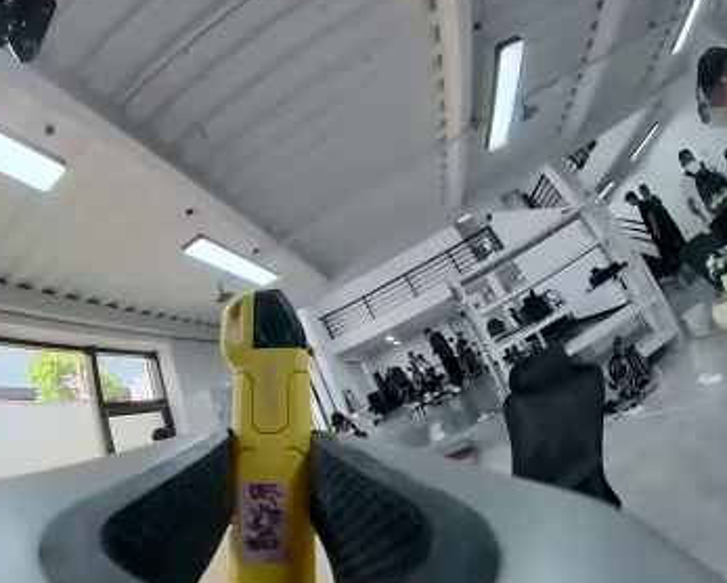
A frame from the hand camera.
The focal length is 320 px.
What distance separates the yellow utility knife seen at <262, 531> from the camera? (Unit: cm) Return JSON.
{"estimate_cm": 9}
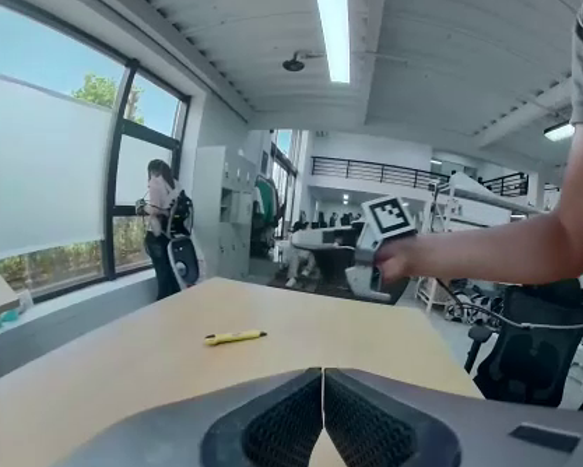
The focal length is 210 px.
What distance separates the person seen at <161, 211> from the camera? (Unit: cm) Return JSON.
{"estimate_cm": 190}
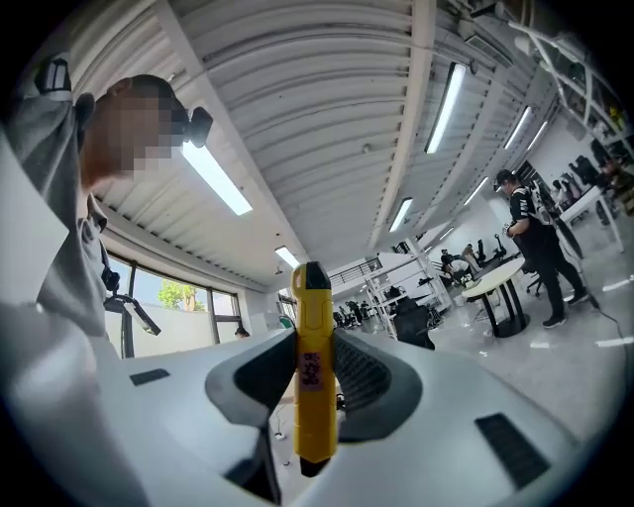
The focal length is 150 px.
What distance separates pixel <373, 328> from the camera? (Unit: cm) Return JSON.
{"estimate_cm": 512}
